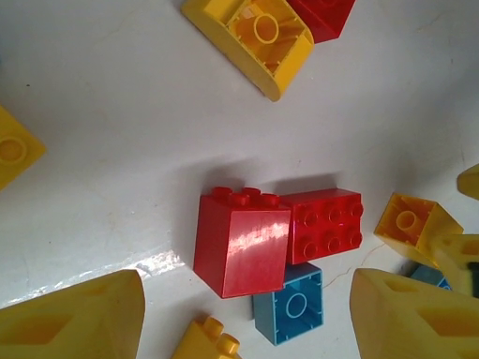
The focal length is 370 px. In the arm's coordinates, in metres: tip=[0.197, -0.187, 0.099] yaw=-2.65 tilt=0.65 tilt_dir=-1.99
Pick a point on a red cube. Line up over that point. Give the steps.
Red cube: at (241, 249)
Going straight down, the gripper lands at: (149, 219)
Gap right in the image ≈ 0.030 m
Gap up in the image ≈ -0.012 m
Image right, in the arm's axes = (cos(yaw), sin(yaw)) = (cos(-2.65), sin(-2.65)) = (-0.882, -0.472)
Image up, in the arm's axes = (-sin(yaw), cos(yaw)) = (0.472, -0.882)
Move = gap right × image right + gap up × image up = 0.030 × (-0.882, -0.472) + (-0.012) × (0.472, -0.882) = (-0.032, -0.004) m
New position = tip + move = (0.197, -0.187) + (-0.032, -0.004) = (0.165, -0.191) m
Length of the move = √((-0.032)² + (-0.004)²) = 0.032 m
Lined up before the move (within 0.02 m)? 0.032 ≥ 0.02, so no
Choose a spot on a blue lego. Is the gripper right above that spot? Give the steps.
Blue lego: at (287, 313)
Going straight down, the gripper lands at: (149, 219)
Gap right in the image ≈ 0.062 m
Gap up in the image ≈ -0.054 m
Image right, in the arm's axes = (cos(yaw), sin(yaw)) = (cos(-2.65), sin(-2.65)) = (-0.882, -0.472)
Image up, in the arm's axes = (-sin(yaw), cos(yaw)) = (0.472, -0.882)
Move = gap right × image right + gap up × image up = 0.062 × (-0.882, -0.472) + (-0.054) × (0.472, -0.882) = (-0.080, 0.018) m
New position = tip + move = (0.197, -0.187) + (-0.080, 0.018) = (0.117, -0.169) m
Length of the move = √((-0.080)² + 0.018²) = 0.082 m
Lined up (within 0.02 m)? 0.082 ≥ 0.02, so no
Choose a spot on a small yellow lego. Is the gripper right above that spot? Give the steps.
Small yellow lego: at (238, 10)
Going straight down, the gripper lands at: (149, 219)
Gap right in the image ≈ 0.034 m
Gap up in the image ≈ 0.089 m
Image right, in the arm's axes = (cos(yaw), sin(yaw)) = (cos(-2.65), sin(-2.65)) = (-0.882, -0.472)
Image up, in the arm's axes = (-sin(yaw), cos(yaw)) = (0.472, -0.882)
Move = gap right × image right + gap up × image up = 0.034 × (-0.882, -0.472) + 0.089 × (0.472, -0.882) = (0.012, -0.095) m
New position = tip + move = (0.197, -0.187) + (0.012, -0.095) = (0.209, -0.282) m
Length of the move = √(0.012² + (-0.095)²) = 0.096 m
Lined up (within 0.02 m)? 0.096 ≥ 0.02, so no
